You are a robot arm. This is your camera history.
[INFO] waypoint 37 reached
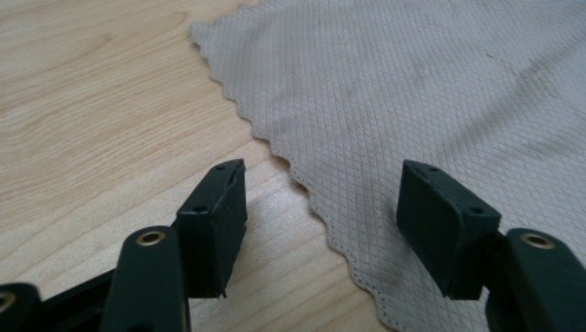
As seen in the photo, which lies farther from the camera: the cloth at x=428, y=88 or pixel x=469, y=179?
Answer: cloth at x=428, y=88
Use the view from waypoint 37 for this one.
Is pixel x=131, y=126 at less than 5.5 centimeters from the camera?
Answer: No.
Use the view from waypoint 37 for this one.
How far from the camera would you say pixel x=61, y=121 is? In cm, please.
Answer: 13.0
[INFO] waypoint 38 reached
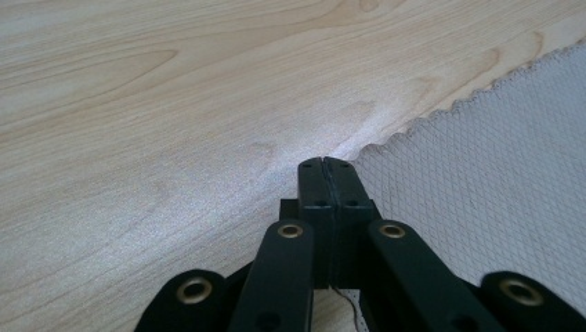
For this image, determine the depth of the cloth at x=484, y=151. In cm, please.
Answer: 13.0
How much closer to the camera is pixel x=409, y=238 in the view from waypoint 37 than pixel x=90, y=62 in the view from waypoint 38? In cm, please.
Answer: 4.0
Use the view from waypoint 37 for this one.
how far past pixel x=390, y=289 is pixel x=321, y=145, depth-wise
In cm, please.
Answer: 2.8
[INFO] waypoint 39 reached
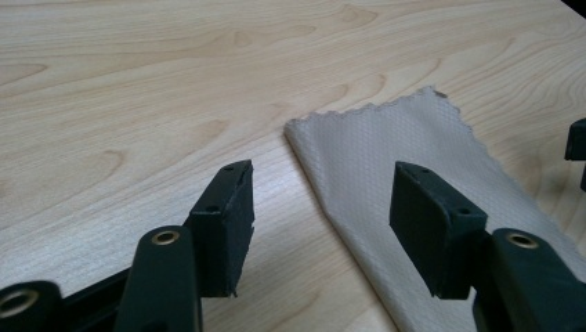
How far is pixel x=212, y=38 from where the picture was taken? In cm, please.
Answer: 18.7
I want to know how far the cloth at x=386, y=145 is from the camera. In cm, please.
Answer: 17.4
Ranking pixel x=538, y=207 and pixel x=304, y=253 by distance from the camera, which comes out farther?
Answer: pixel x=538, y=207
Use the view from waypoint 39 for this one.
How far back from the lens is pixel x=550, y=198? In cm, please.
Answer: 18.5
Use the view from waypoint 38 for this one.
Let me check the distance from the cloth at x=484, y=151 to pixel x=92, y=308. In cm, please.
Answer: 15.9
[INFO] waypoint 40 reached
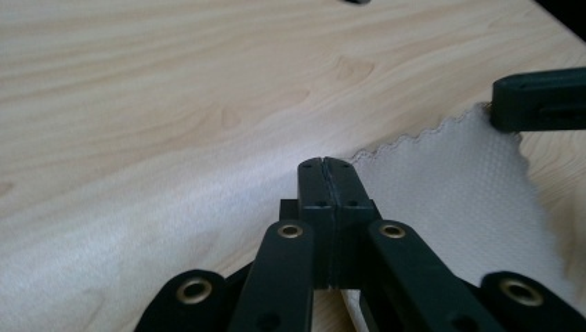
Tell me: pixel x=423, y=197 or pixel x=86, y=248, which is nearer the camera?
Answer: pixel x=86, y=248
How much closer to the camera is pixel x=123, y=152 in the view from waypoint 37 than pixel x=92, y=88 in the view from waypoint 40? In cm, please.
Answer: 4.3
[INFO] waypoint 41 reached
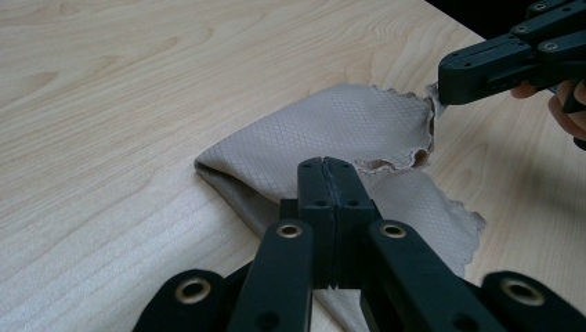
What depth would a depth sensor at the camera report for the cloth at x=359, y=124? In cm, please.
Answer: 15.7
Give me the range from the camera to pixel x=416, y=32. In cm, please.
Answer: 36.1
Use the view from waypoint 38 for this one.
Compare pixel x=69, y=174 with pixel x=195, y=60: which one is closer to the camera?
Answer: pixel x=69, y=174
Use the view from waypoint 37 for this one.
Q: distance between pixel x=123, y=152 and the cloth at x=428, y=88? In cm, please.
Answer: 13.7
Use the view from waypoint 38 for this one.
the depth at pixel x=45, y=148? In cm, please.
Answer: 11.2
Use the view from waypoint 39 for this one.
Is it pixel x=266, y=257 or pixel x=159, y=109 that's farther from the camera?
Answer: pixel x=159, y=109
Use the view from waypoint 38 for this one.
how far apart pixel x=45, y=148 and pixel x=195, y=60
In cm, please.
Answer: 6.8
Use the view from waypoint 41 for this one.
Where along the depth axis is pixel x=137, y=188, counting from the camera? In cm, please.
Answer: 15.0
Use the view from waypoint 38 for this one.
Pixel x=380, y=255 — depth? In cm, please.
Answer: 6.6
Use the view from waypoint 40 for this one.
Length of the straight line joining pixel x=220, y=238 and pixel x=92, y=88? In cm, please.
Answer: 11.1
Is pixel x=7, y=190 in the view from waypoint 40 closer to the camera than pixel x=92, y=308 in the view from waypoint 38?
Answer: No.
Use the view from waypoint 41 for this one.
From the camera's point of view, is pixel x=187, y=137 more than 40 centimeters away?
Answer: No.
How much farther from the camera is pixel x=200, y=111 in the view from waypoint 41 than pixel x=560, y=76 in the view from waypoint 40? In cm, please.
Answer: 6.0
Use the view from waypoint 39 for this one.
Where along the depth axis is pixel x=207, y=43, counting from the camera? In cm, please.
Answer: 18.4
